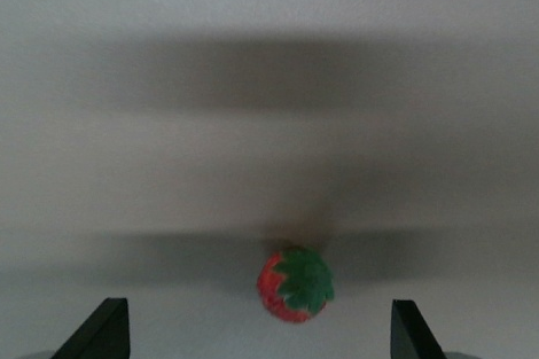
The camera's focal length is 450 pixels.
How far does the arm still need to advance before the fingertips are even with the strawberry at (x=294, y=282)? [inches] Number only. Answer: 0.7
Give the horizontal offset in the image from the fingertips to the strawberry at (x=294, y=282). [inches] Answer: 0.5 right
